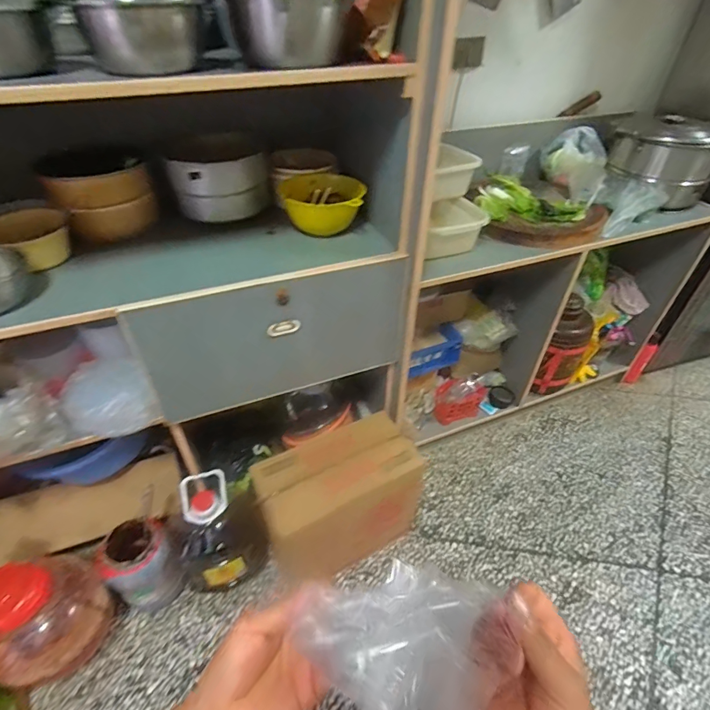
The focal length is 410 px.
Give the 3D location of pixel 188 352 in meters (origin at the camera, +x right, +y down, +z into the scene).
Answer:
(-0.338, -0.005, 0.836)

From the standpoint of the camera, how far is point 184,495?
3.505 ft

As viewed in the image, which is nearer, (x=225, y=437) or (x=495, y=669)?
(x=495, y=669)

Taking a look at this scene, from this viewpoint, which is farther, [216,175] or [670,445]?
[670,445]

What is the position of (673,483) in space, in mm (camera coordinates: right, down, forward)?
(1117, 450, 1445)

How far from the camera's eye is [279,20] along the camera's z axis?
0.60 metres

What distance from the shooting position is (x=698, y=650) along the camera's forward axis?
1112 millimetres

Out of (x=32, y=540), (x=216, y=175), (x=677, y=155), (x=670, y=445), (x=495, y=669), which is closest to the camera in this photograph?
(x=495, y=669)

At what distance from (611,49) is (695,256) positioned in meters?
0.71

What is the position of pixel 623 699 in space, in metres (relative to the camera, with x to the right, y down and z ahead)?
(0.683, 0.876, 1.048)

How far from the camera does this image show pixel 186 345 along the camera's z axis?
2.706 feet

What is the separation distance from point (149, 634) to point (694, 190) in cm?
199.6

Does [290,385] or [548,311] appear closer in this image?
[290,385]

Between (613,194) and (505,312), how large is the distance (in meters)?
0.47

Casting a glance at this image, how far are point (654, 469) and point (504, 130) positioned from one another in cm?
129.1

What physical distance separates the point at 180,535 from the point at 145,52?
102.0cm

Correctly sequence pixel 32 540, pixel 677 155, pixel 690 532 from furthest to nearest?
pixel 690 532
pixel 677 155
pixel 32 540

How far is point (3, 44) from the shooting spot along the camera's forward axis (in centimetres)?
55.0

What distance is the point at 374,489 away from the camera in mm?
1011

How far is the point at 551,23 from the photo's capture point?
1.15 meters

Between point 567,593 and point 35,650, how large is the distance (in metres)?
1.34

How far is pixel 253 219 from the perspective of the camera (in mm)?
1004

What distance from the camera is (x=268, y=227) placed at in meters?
1.01
